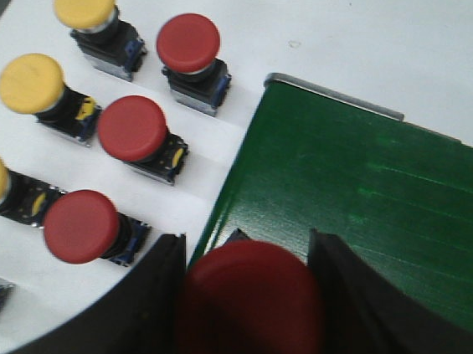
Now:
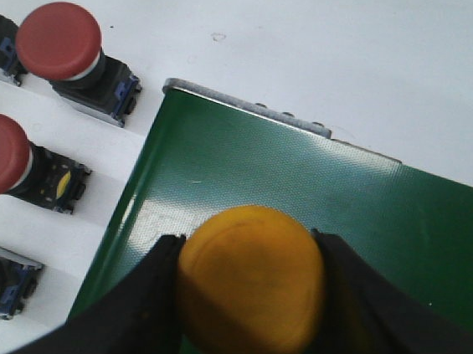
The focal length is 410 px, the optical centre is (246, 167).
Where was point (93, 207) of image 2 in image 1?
[190, 181]
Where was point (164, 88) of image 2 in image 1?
[266, 81]
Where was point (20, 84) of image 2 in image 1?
[131, 80]
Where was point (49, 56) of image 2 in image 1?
[182, 54]
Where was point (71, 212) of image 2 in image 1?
[172, 184]
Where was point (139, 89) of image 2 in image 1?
[229, 86]
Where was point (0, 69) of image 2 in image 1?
[122, 67]
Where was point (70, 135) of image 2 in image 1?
[172, 122]
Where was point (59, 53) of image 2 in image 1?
[189, 52]
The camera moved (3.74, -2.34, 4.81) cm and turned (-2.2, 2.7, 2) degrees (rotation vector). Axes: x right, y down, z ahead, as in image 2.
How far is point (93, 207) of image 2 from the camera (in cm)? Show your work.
In image 1: (190, 181)
Lens distortion: small
With the camera's turn undone = (190, 181) rotated by (2.2, -2.7, -2) degrees = (170, 168)
Disparity in x = 170 − 93 = 77 px
Pixels from centre = 170 − 246 = -76 px
Depth = (focal length × move right − pixels from centre × move ahead) / disparity = (410 × 3.74 − (-76) × 4.81) / 77 = (1533.4 − (-365.56)) / 77 = 1898.96 / 77 = 24.7 cm
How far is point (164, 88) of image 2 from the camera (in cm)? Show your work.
In image 1: (266, 81)
Lens distortion: small
With the camera's turn undone = (266, 81) rotated by (2.2, -2.7, -2) degrees = (243, 64)
Disparity in x = 243 − 164 = 79 px
Pixels from centre = 243 − 246 = -3 px
Depth = (focal length × move right − pixels from centre × move ahead) / disparity = (410 × 3.74 − (-3) × 4.81) / 79 = (1533.4 − (-14.43)) / 79 = 1547.83 / 79 = 19.6 cm
